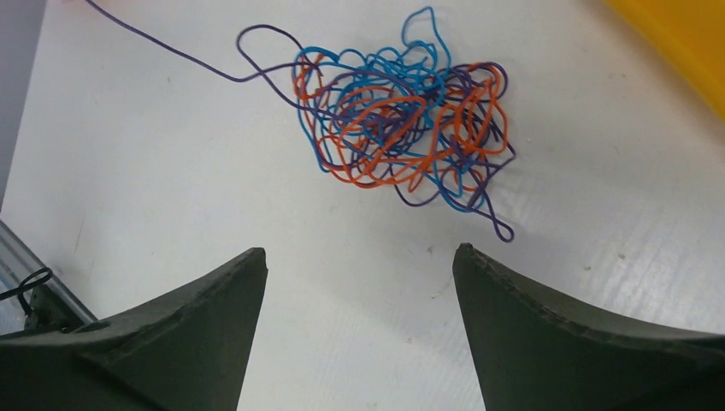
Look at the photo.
Need the left-right offset of the yellow bin @ column 680, row 25 wrt the fingertips.
A: left: 13.2 centimeters B: right: 13.2 centimeters
B

Along the line the hand is pointing, how far ahead of the fingertips does the yellow bin @ column 680, row 25 lie?
A: 3.3 centimeters B: 6.9 centimeters
B

